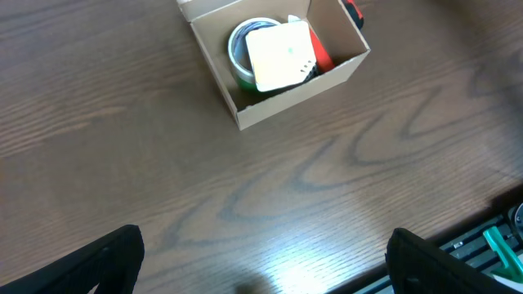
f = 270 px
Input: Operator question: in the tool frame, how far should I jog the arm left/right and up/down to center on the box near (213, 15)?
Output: Left 2.6 inches; up 2.9 inches.
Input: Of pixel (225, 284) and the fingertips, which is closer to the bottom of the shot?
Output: Pixel (225, 284).
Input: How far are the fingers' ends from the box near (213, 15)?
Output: Around 13.0 inches.
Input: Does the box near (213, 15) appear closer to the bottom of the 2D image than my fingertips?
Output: No.
